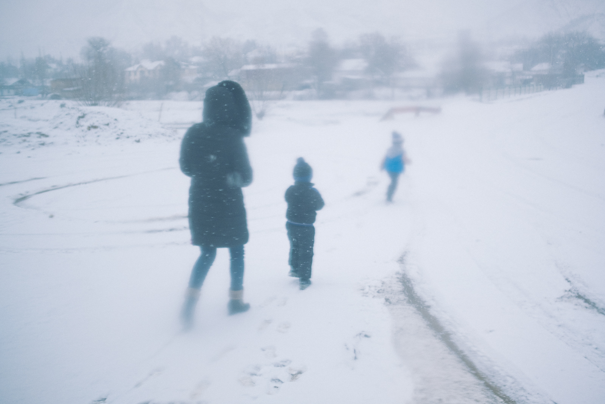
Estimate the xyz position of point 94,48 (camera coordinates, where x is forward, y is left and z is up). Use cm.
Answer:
(2086, 1265, 934)

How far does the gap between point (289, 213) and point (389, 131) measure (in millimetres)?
13158

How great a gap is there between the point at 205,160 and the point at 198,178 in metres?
0.13

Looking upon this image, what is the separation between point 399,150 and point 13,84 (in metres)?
40.5

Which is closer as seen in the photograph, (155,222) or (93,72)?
(155,222)

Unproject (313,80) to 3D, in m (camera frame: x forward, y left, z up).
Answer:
(19.06, -0.60, 6.73)

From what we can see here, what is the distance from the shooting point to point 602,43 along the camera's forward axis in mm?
8508

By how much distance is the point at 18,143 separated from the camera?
11758 mm

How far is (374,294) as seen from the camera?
9.43 feet

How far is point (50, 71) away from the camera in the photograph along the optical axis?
3288 centimetres

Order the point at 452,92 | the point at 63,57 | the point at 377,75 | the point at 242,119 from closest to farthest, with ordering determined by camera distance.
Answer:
1. the point at 242,119
2. the point at 452,92
3. the point at 377,75
4. the point at 63,57

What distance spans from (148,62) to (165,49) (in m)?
3.94

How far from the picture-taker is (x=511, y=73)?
11.5m

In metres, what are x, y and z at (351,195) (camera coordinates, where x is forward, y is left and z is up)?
(6.26, -0.89, 0.12)

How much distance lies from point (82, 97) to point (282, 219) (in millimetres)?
20140

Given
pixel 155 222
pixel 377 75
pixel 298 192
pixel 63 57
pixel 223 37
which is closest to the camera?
pixel 298 192

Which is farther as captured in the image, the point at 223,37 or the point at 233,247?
the point at 223,37

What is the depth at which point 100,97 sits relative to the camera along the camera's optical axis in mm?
19922

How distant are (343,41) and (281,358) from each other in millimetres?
20420

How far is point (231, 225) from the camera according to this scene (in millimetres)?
2264

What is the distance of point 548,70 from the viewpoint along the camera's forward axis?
10.9 meters

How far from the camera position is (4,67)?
3722 cm

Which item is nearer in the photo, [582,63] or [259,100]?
[582,63]
